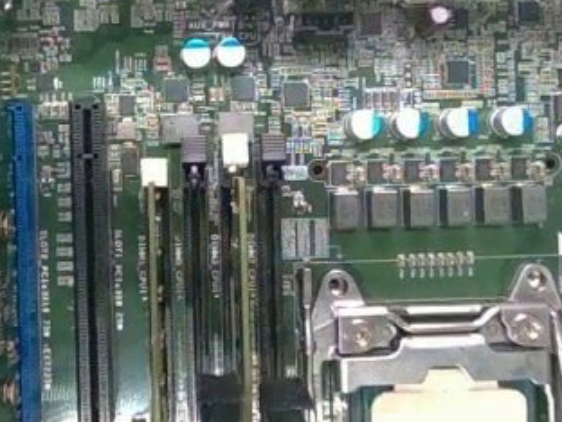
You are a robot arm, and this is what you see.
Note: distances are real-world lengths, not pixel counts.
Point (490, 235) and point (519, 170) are 2.0 cm apart.
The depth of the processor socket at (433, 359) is 20.4 cm.
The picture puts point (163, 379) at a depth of 19.7 cm.
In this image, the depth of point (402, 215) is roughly 20.4 cm.
